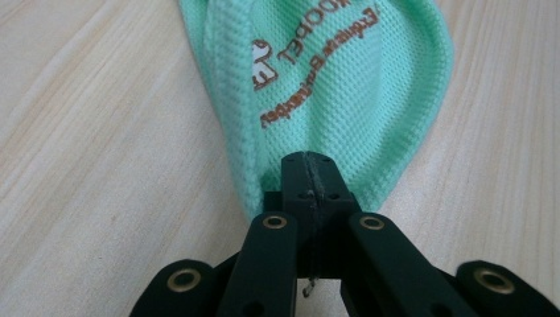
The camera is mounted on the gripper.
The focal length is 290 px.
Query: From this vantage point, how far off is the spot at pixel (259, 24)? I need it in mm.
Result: The spot at pixel (259, 24) sits about 116 mm away.
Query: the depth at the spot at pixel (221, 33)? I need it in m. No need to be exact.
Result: Maybe 0.10 m.
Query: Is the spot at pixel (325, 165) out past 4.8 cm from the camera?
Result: yes
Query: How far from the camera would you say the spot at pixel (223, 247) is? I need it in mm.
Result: 103 mm, roughly.
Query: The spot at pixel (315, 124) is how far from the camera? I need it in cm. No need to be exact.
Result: The depth is 10 cm.
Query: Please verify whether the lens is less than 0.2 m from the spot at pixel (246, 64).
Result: yes
